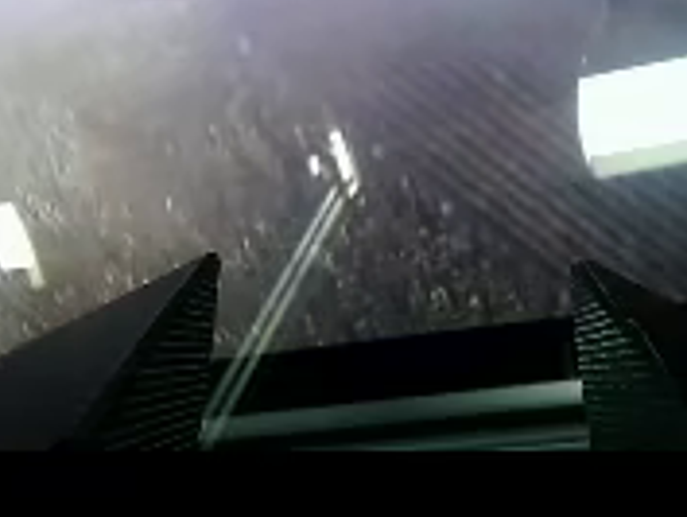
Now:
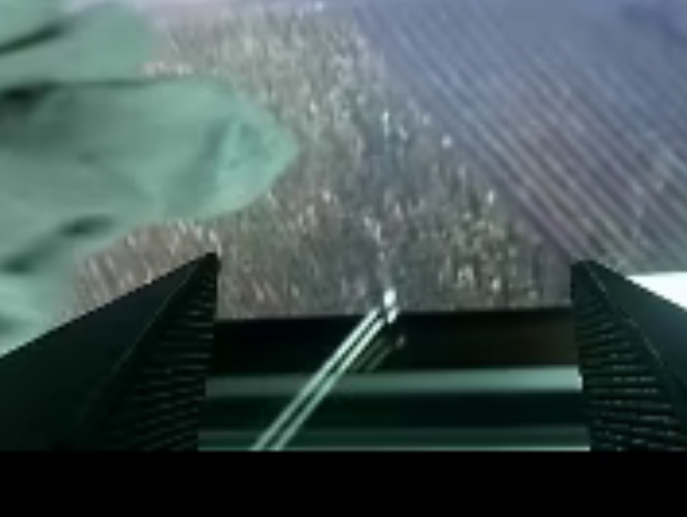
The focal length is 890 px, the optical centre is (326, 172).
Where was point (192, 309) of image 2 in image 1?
on the gripper
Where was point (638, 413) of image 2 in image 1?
on the gripper
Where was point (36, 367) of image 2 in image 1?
on the gripper
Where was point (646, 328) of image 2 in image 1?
on the gripper
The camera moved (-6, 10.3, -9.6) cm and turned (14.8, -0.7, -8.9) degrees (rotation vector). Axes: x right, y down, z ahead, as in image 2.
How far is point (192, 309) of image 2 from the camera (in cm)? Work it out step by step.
Same point in image 1: it moves with the camera, so can't triangulate
Depth ≈ 16.3 cm
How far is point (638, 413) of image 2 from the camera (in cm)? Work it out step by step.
Same point in image 1: it moves with the camera, so can't triangulate
Depth ≈ 14.2 cm
